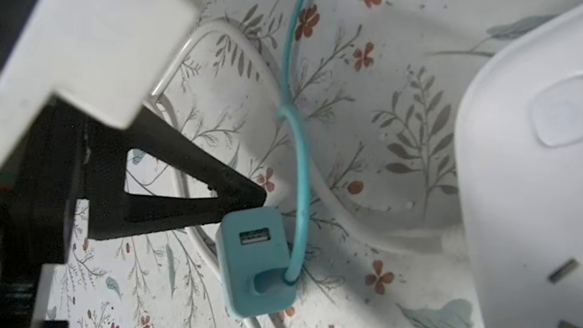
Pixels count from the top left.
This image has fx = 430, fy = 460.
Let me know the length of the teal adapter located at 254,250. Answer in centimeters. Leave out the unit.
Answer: 4.0
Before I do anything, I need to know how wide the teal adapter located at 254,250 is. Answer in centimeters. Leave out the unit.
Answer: 2.8
